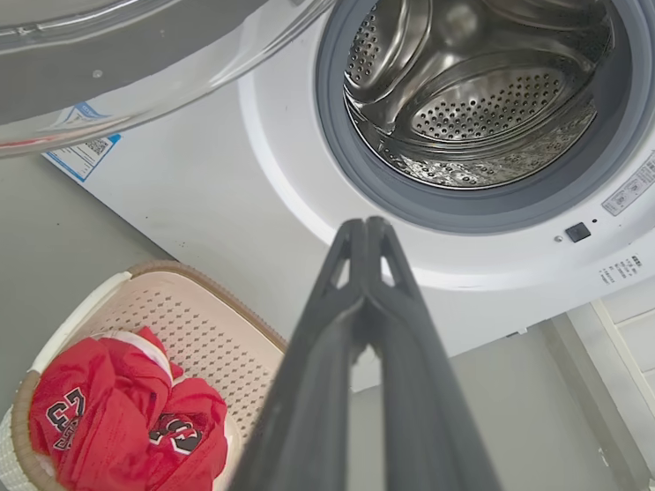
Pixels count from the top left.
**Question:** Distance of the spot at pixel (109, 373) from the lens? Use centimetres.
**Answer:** 46.6

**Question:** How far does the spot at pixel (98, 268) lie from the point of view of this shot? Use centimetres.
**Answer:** 59.4

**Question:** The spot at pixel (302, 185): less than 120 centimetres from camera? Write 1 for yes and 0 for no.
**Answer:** 1

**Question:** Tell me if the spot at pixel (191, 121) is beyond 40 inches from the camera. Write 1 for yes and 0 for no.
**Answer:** 0

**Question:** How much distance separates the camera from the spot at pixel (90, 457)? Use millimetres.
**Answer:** 413

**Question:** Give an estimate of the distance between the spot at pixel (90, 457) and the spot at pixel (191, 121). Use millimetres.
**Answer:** 336

